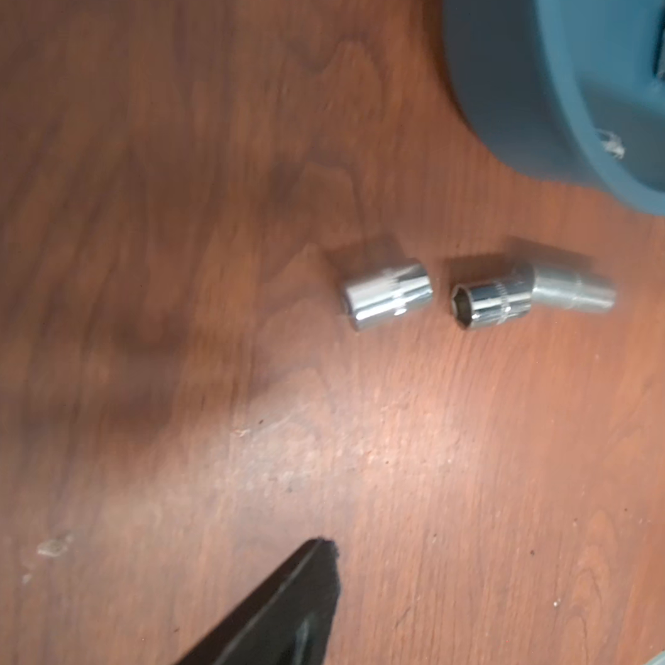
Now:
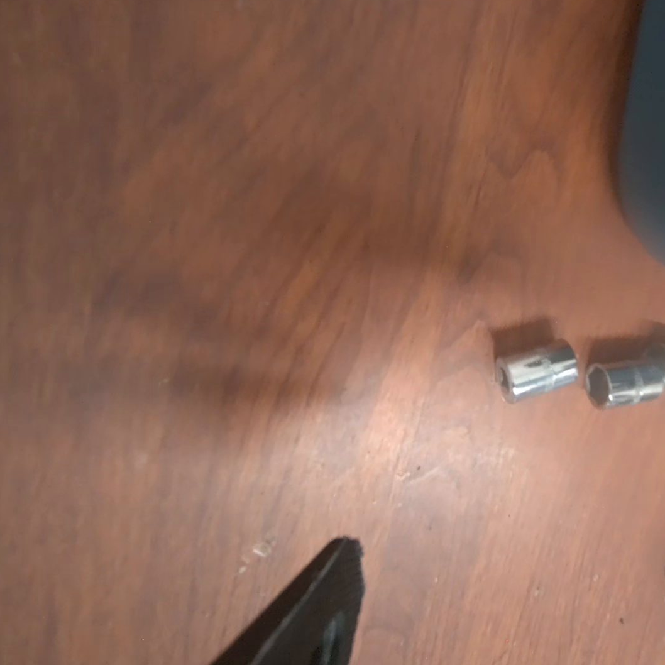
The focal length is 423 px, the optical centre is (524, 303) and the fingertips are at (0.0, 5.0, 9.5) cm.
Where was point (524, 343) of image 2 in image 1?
[369, 265]
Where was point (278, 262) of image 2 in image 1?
out of view
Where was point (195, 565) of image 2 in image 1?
out of view
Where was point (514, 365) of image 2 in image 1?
[355, 288]
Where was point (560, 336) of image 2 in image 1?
[411, 256]
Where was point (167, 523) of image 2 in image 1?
out of view
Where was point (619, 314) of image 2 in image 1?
[478, 231]
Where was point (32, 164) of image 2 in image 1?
out of view
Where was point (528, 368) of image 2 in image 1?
[372, 290]
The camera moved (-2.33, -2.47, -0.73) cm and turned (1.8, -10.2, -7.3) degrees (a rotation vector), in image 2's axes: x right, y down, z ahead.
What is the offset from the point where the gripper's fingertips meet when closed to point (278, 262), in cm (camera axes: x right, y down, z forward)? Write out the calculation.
In image 1: out of view, so can't triangulate
Depth ≈ 11.5 cm
Right of the camera = (x − centre x) × depth / focal length = (278 − 524) × 11.5 / 423 = -6.7 cm
Down from the camera = (y − centre y) × depth / focal length = (262 − 303) × 11.5 / 423 = -1.1 cm
From the fingertips = (right, down, depth) − fingertips = (-6.7, -1.1, 11.5) − (0.0, 5.0, 9.5) = (-6.7, -6.1, 2.0) cm
Between the fingers? no
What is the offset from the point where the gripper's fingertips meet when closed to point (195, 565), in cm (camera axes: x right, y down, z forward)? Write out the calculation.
In image 1: out of view, so can't triangulate
Depth ≈ 12.4 cm
Right of the camera ≈ -9.7 cm
Down from the camera ≈ 7.2 cm
From the fingertips = (right, down, depth) − fingertips = (-9.7, 7.2, 12.4) − (0.0, 5.0, 9.5) = (-9.7, 2.2, 2.9) cm
Between the fingers? no
